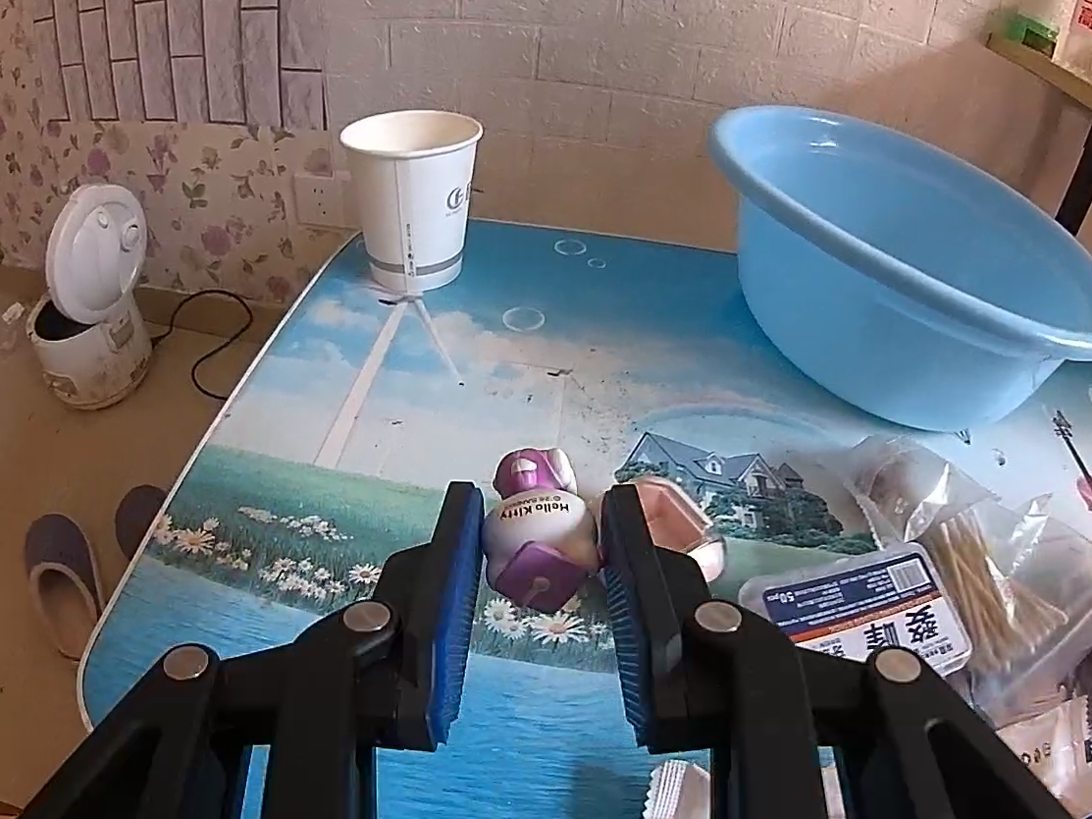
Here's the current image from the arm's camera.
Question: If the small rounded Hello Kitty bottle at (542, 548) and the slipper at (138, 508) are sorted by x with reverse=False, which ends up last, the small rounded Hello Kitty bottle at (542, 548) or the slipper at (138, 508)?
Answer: The small rounded Hello Kitty bottle

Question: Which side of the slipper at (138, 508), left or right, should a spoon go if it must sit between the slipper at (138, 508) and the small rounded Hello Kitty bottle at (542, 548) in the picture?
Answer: Right

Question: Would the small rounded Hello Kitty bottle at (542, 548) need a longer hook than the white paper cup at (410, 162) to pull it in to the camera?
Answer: No

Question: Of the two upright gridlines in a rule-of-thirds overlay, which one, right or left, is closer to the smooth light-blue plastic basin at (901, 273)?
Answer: Right

